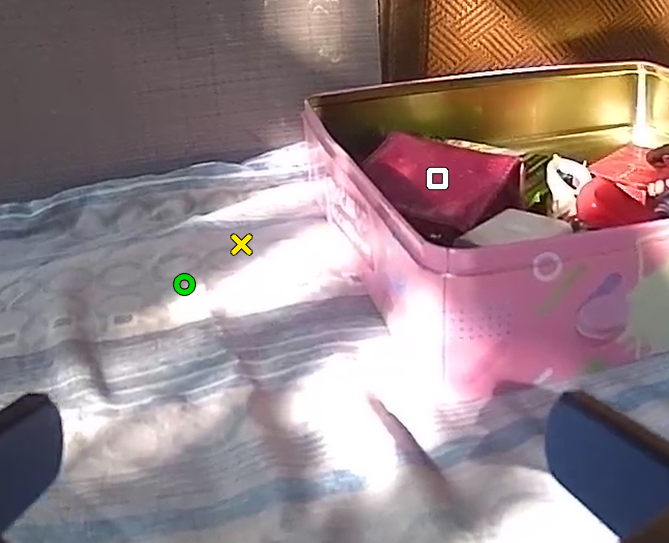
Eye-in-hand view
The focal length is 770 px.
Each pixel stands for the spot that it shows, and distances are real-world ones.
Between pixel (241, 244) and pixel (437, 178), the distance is 5.2in.
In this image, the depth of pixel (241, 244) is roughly 19.5in.
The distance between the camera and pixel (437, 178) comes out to 18.3in.
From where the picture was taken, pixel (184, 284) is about 17.5in away.
